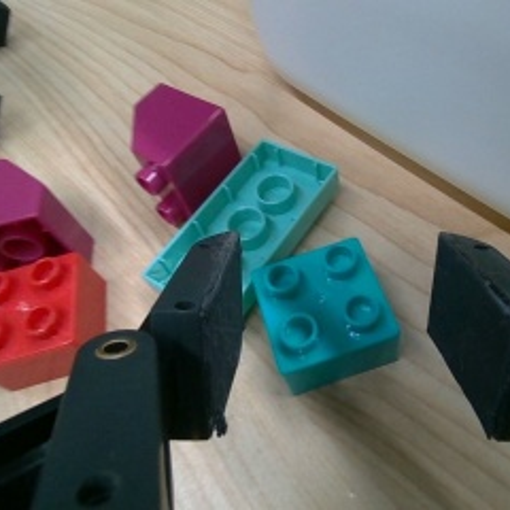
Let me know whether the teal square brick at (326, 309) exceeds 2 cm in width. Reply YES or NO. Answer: YES
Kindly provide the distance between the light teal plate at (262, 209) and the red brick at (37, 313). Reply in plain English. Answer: About 7.3 cm, straight-line.
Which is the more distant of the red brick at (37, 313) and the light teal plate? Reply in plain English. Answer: The light teal plate is further.
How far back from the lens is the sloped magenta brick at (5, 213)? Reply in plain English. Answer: 13.7 cm or so.
